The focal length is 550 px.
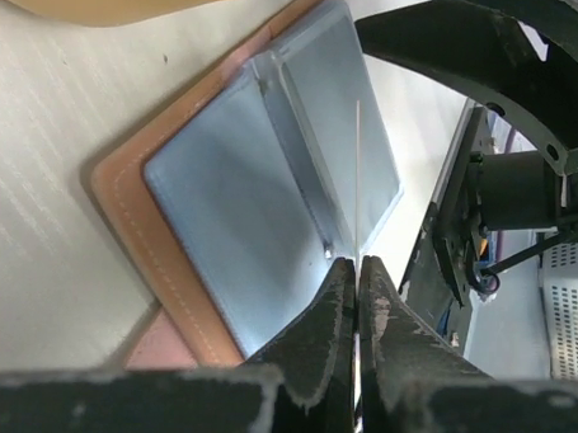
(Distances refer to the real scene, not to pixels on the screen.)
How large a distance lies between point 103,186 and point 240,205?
0.05 metres

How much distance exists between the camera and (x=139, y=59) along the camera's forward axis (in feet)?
0.51

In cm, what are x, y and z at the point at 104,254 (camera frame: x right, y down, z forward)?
(-4.4, 0.9, 14.2)

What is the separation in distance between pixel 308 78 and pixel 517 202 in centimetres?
25.6

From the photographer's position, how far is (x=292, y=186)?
0.682 feet

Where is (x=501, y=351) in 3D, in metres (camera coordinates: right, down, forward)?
(0.214, 0.136, 0.532)

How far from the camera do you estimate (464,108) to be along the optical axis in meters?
0.46

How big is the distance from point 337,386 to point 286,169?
5.50 inches

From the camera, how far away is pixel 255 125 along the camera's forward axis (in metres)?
0.19

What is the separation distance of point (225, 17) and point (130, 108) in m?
0.06

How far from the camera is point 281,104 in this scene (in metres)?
0.19

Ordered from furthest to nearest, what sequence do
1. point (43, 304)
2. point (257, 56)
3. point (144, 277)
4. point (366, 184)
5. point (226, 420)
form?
point (366, 184) > point (257, 56) > point (144, 277) > point (43, 304) > point (226, 420)

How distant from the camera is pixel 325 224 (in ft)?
0.73

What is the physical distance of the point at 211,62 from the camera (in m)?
0.18

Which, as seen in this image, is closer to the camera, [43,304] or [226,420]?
[226,420]

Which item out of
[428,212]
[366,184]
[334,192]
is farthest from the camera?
[428,212]

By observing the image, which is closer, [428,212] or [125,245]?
[125,245]

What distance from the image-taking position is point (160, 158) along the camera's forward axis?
153 mm

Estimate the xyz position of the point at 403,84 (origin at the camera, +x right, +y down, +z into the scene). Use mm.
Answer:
(72, -83, 335)

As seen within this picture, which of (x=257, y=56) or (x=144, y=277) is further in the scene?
(x=257, y=56)

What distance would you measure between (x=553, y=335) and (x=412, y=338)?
85.2 cm

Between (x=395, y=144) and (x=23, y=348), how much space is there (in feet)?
0.78

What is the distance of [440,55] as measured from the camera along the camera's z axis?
0.24 m
